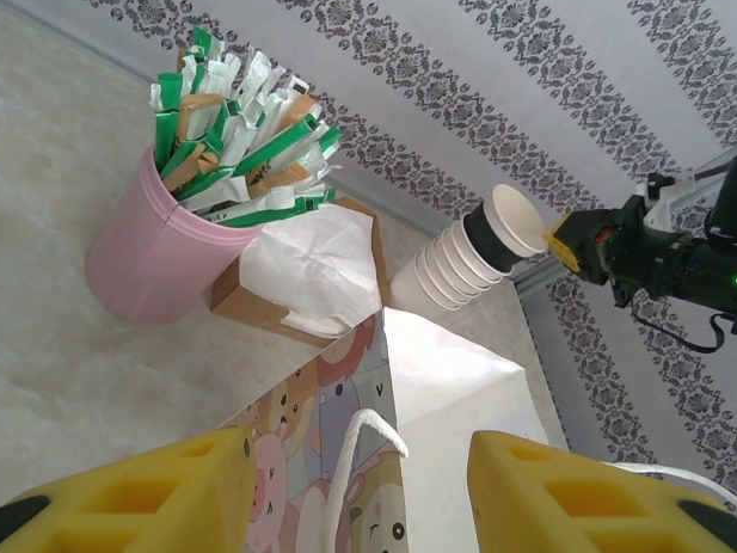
Estimate depth: pixel 174,307. (Unit: inches) Round it.
16 inches or so.
Q: distance between pixel 686,405 and pixel 473,350, in inches? Round it.
~28 inches
Depth to pixel 686,405, please. (Unit: inches) Round it.
Roughly 31 inches from the viewpoint.
